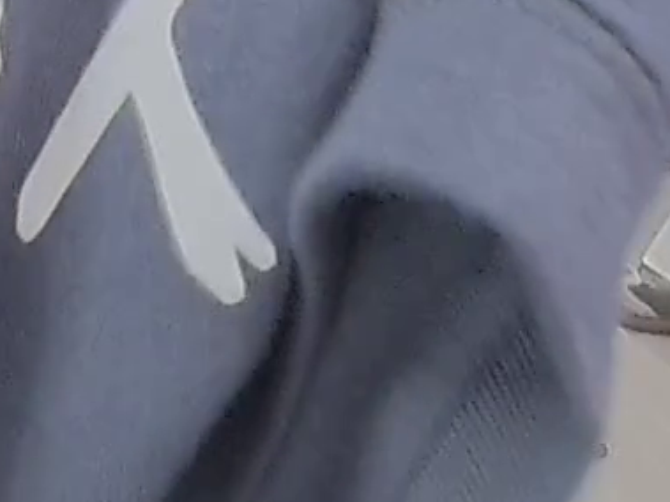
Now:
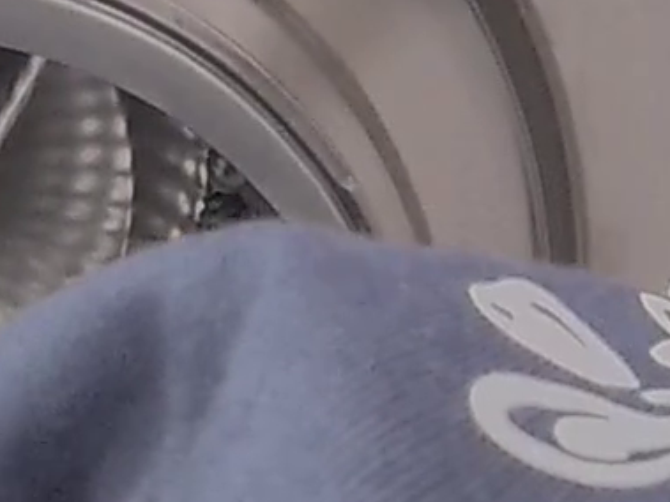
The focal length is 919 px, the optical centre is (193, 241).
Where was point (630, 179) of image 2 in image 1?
out of view
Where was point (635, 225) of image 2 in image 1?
out of view
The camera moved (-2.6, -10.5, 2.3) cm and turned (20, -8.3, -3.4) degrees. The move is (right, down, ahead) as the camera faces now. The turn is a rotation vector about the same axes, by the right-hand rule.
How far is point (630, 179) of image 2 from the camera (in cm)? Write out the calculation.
Match in image 1: out of view, so can't triangulate
Depth ≈ 28.5 cm
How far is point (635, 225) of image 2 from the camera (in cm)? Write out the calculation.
Match in image 1: out of view, so can't triangulate
Depth ≈ 29.3 cm
